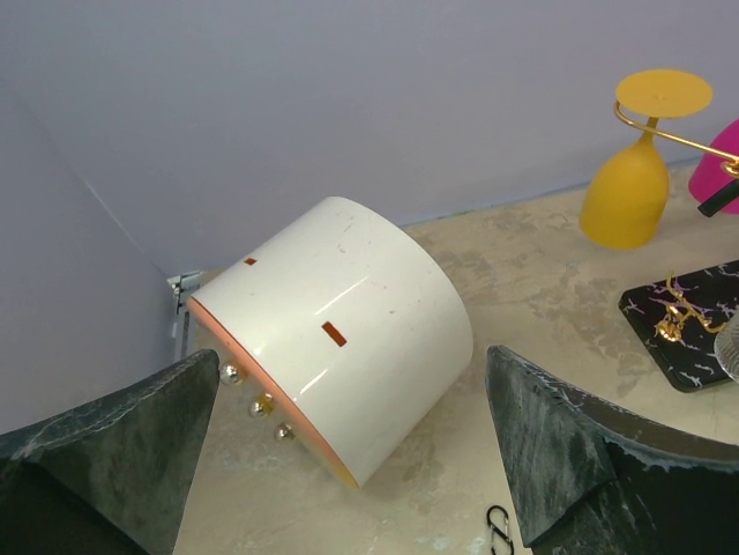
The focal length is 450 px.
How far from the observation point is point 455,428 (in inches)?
20.70

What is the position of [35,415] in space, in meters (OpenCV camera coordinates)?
(-0.314, 0.124, 0.409)

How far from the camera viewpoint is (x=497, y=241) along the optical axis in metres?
0.685

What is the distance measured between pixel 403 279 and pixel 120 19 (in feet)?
1.316

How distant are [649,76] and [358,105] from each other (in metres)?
0.325

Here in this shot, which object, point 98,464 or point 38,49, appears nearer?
point 98,464

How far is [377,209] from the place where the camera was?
714 millimetres

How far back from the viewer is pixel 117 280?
1.958 feet

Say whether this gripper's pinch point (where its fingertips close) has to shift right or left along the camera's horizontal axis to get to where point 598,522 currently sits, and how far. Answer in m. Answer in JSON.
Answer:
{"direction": "right", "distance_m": 0.047}

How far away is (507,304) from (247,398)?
0.370 metres

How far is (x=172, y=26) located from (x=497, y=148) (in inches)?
17.65

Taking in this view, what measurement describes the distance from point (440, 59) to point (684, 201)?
1.438 feet

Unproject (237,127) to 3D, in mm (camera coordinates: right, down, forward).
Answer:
(-176, -196, 570)

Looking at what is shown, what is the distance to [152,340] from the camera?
0.651 m

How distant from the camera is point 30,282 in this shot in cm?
44.3

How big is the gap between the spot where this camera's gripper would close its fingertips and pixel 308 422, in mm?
198

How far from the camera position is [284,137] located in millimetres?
592

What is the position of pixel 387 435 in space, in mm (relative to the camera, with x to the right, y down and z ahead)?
(10, 133, 389)

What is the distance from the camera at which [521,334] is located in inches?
23.05

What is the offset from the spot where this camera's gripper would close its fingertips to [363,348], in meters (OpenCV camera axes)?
(-0.001, 0.027, 0.201)

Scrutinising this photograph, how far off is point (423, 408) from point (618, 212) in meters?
0.288

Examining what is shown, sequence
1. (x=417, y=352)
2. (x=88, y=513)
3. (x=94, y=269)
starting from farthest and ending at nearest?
(x=94, y=269)
(x=417, y=352)
(x=88, y=513)

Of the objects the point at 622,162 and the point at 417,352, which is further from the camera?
the point at 622,162

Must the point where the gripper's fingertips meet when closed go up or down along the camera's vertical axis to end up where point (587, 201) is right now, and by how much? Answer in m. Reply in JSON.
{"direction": "up", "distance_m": 0.114}

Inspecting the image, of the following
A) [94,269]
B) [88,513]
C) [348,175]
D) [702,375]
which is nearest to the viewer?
[88,513]

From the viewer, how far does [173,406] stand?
0.114m

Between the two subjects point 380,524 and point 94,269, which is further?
point 94,269
